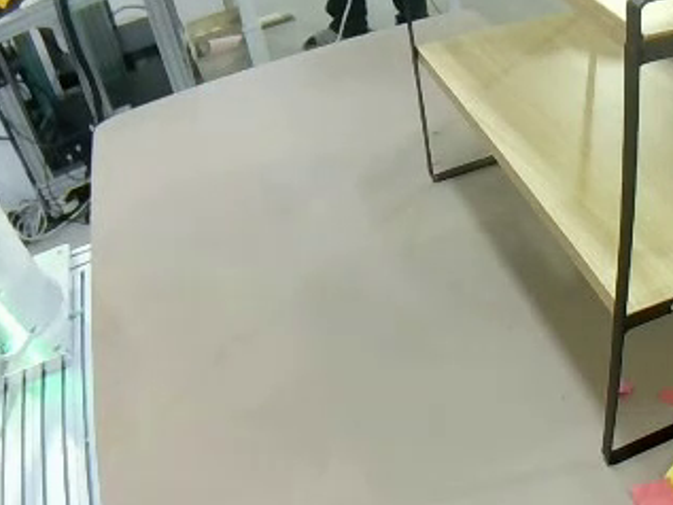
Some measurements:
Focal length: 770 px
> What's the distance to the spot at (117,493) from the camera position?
0.627 meters
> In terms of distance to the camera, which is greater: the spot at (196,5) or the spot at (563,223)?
the spot at (196,5)
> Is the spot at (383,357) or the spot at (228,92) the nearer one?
the spot at (383,357)
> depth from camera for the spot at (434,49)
0.693 meters
